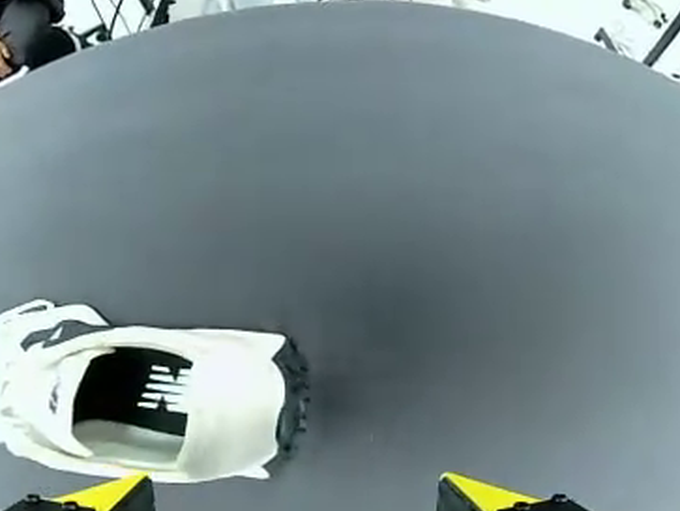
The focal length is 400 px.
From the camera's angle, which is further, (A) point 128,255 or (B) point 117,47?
(B) point 117,47

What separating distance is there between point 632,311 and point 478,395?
0.152 metres

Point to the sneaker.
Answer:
(133, 407)

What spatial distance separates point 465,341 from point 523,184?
0.130 m

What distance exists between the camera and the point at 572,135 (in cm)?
29.3

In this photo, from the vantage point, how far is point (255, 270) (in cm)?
26.1

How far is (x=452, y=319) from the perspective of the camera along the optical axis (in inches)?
9.82

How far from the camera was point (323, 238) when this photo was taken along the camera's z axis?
266mm

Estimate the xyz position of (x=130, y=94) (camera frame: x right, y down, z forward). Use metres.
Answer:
(-0.188, -0.162, 0.314)

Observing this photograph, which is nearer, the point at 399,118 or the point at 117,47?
the point at 399,118

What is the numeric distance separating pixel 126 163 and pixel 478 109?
11.43 inches

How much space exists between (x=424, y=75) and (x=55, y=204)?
1.103 feet

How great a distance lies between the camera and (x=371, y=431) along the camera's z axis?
229 millimetres

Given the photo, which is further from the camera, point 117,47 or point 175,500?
point 117,47

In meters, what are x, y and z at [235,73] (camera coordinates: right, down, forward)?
(-0.085, -0.163, 0.313)

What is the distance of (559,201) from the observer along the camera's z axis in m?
0.274

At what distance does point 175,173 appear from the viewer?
11.25 inches

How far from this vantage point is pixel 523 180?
279 mm
